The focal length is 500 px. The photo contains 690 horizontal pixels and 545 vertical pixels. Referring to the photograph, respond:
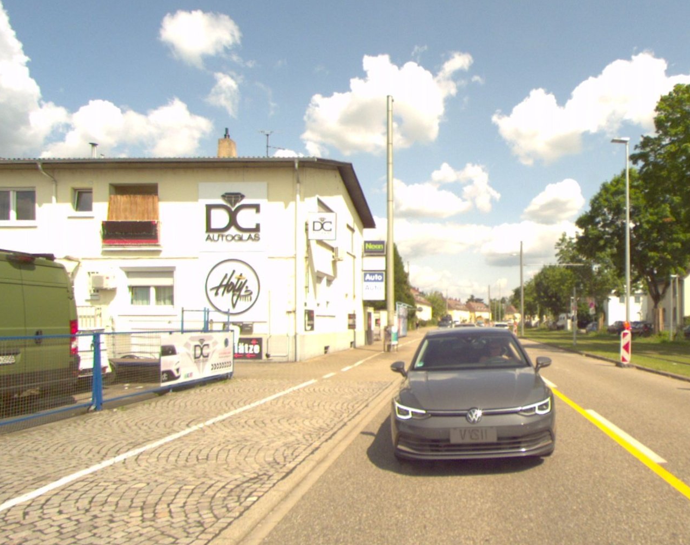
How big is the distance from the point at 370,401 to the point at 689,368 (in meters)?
11.5

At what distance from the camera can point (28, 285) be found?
30.2ft

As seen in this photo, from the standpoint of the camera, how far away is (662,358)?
18.1m

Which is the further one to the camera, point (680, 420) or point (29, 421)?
point (29, 421)

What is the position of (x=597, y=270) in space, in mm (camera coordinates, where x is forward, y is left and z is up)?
(49806, -27653, 439)

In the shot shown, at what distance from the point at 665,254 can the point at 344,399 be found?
31981mm

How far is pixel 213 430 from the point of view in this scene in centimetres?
788

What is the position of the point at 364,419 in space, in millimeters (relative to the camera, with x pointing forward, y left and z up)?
(8469, -384, -2518)

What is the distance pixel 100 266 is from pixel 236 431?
14.9 m

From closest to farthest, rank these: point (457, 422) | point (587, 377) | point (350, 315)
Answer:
point (457, 422)
point (587, 377)
point (350, 315)

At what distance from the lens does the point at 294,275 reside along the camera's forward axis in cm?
1893

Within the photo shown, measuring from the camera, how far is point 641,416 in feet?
23.2

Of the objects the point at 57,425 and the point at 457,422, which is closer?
the point at 457,422

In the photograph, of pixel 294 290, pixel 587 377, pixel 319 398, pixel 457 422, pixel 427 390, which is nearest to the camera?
pixel 457 422

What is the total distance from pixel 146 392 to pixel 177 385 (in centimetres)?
168

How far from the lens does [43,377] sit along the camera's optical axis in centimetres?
927

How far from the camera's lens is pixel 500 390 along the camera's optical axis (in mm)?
4967

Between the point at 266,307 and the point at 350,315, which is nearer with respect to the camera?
the point at 266,307

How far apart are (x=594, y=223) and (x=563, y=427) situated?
3522 cm

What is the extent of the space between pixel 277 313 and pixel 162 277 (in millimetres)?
4456

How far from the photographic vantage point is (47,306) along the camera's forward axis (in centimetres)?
948

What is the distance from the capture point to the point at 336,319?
75.6ft

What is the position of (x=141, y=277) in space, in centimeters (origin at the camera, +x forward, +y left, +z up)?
(2049, 703, -31)
